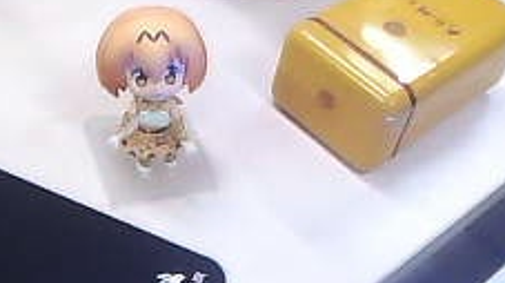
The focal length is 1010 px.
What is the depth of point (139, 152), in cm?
52.6
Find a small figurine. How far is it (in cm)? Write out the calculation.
Position in the image: (152, 56)
Edges: (151, 7), (151, 163)
Size in pixels = 163 − 7 = 156 px
Actual size ≈ 8.3 cm
Depth = focal length × actual size / size in pixels = 1010 × 8.3 / 156 = 53.7 cm
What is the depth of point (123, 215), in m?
0.532
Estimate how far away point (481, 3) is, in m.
0.615
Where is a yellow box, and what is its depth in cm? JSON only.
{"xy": [406, 52], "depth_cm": 57.0}
